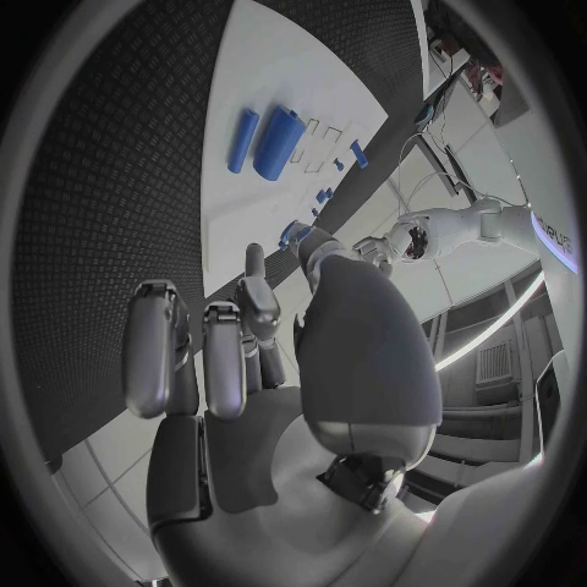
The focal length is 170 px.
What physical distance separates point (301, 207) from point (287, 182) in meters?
0.13

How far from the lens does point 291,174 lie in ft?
0.75

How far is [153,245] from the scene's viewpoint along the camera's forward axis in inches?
5.52

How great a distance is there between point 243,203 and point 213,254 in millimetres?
88

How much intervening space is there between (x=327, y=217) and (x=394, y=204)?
1.12 meters

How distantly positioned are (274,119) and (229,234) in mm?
153

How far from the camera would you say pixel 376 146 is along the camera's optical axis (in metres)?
0.38

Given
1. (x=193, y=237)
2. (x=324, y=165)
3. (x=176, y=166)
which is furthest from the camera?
(x=324, y=165)

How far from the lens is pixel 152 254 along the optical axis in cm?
14.7

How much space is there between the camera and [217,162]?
12.7cm

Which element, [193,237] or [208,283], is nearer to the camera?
[193,237]

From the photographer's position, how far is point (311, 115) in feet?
0.50

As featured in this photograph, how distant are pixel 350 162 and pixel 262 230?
0.25 meters

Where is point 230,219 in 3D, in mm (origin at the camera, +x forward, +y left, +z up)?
(212, 82, 80)

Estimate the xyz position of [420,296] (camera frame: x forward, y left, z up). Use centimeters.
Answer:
(123.6, -120.0, -3.7)

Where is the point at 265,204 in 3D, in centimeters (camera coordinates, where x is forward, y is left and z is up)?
(24.9, 3.8, 11.2)

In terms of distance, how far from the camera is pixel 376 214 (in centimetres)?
143.6

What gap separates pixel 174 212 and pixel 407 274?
5.279ft

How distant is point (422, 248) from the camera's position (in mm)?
324

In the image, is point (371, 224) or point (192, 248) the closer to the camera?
point (192, 248)

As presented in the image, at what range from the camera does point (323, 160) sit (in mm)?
248

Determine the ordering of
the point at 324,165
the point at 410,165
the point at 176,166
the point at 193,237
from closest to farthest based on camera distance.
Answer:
the point at 176,166 < the point at 193,237 < the point at 324,165 < the point at 410,165

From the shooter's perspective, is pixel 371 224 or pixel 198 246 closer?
pixel 198 246
